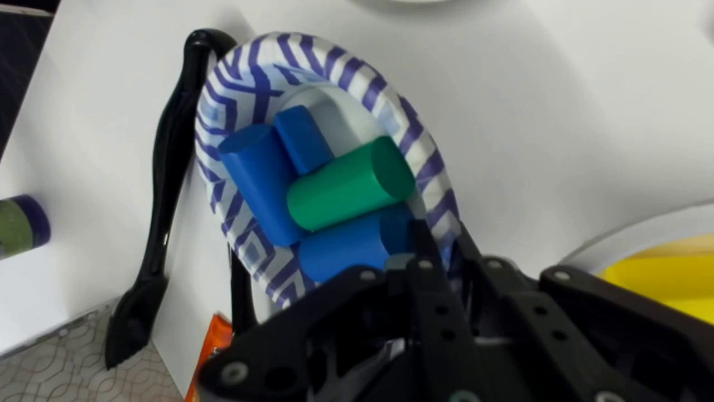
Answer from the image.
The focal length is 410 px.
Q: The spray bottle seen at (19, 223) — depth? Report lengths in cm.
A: Depth: 37.9 centimetres.
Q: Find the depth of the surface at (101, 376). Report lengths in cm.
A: Roughly 31.8 centimetres.
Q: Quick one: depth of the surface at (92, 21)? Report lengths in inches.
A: 11.2 inches, roughly.
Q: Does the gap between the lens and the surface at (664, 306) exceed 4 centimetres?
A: yes
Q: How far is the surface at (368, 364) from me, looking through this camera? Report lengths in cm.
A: Estimated at 12.1 centimetres.
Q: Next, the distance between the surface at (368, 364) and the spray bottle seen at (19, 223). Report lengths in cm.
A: Roughly 41.0 centimetres in a straight line.
